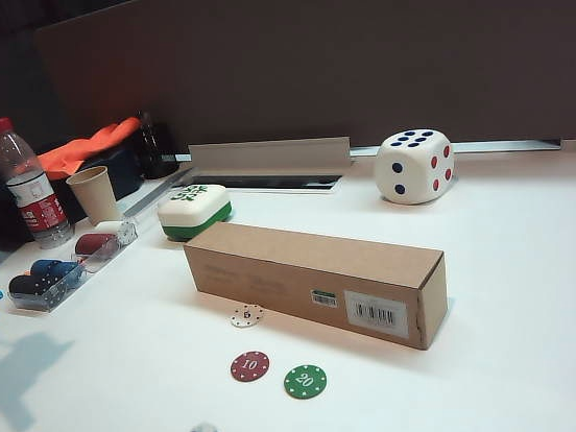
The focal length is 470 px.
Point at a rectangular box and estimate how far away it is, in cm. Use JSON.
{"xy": [320, 278], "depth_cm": 45.9}
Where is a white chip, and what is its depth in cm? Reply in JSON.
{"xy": [247, 314], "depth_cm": 53.4}
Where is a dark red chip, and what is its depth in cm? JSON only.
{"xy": [249, 365], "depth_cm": 46.2}
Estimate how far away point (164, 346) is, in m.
0.521
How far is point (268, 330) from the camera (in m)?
0.502
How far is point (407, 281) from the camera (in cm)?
40.9
